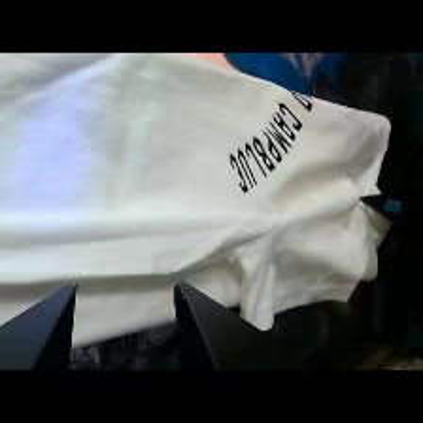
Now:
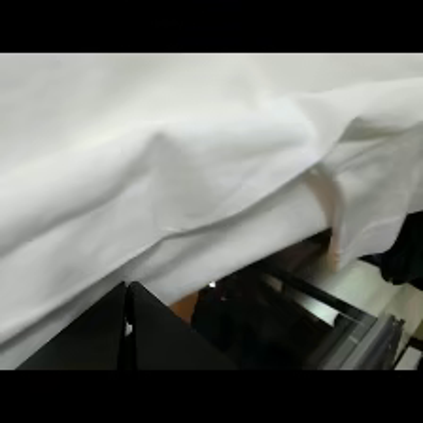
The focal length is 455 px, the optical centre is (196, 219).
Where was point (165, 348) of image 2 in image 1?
on the gripper
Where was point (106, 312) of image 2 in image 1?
on the gripper
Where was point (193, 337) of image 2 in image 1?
on the gripper
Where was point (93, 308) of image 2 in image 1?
on the gripper
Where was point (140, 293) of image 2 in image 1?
on the gripper
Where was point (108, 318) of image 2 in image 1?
on the gripper
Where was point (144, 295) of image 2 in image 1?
on the gripper
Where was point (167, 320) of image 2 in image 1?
on the gripper
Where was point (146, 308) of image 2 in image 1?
on the gripper
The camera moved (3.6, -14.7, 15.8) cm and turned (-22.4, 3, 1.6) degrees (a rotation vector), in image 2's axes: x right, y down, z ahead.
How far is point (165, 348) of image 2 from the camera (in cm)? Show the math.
Same point in image 1: it moves with the camera, so can't triangulate
Estimated depth ≈ 10.9 cm
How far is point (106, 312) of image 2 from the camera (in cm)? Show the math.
Same point in image 1: it moves with the camera, so can't triangulate
Estimated depth ≈ 13.0 cm
